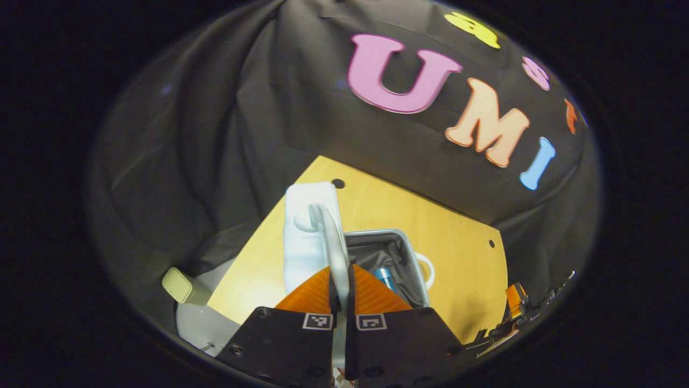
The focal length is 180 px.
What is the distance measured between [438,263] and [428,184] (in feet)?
1.22

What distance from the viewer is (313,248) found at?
197 millimetres

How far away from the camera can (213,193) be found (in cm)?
65.5

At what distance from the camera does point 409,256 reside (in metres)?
0.43

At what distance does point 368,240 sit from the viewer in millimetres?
454

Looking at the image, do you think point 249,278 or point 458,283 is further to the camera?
point 458,283

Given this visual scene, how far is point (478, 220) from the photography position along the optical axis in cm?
71.8

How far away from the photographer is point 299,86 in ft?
1.60

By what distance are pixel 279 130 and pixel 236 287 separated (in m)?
0.69

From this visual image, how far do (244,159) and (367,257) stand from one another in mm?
770

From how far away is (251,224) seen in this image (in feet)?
3.25

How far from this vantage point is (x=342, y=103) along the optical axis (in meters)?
0.51

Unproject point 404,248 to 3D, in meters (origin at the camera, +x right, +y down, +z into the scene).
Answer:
(0.172, 0.167, 0.453)

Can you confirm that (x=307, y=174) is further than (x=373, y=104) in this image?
Yes

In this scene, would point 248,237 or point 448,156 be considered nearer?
point 448,156

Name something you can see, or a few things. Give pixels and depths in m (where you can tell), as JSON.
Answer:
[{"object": "wooden table", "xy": [457, 253], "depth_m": 0.549}, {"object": "blue bottle", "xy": [384, 276], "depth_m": 0.401}, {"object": "grey floor", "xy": [199, 328]}, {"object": "pale green bin", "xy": [180, 286]}]

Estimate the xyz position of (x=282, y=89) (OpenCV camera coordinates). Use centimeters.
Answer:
(-24.0, -47.1, 50.9)

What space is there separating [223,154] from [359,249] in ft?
2.40
